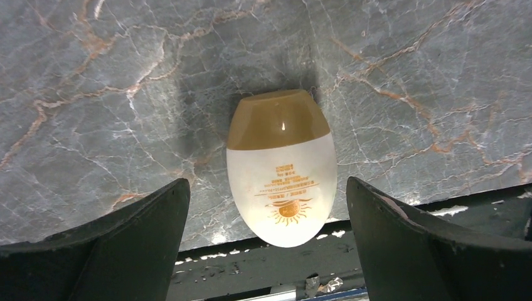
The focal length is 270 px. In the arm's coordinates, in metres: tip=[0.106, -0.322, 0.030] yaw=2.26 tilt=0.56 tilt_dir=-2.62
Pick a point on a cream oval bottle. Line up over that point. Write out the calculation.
Cream oval bottle: at (281, 155)
Spot straight below the gripper: (266, 185)
Gap right in the picture ≈ 0.007 m
Gap up in the picture ≈ 0.020 m
Picture right, in the arm's axes = (cos(yaw), sin(yaw)) = (cos(2.26), sin(2.26)) = (-0.636, 0.772)
Picture up, in the arm's axes = (-sin(yaw), cos(yaw)) = (-0.772, -0.636)
Move = gap right · picture right + gap up · picture up = 0.007 · (-0.636, 0.772) + 0.020 · (-0.772, -0.636) = (-0.020, -0.007) m
New position = tip + move = (0.106, -0.322) + (-0.020, -0.007) = (0.086, -0.329) m
Distance to move = √((-0.020)² + (-0.007)²) = 0.021 m
Lined up before moving (within 0.02 m)? 0.021 ≥ 0.02, so no
